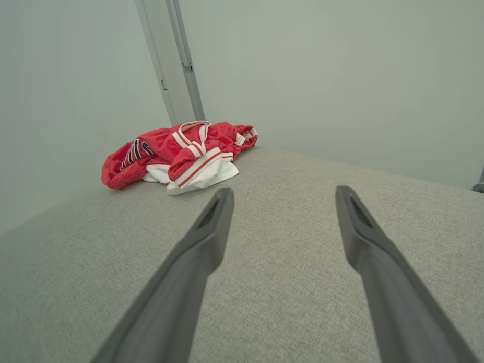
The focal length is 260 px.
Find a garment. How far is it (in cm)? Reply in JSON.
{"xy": [181, 155], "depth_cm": 37.0}
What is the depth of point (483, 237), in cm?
26.0
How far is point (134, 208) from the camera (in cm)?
37.9
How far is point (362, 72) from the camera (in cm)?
63.1
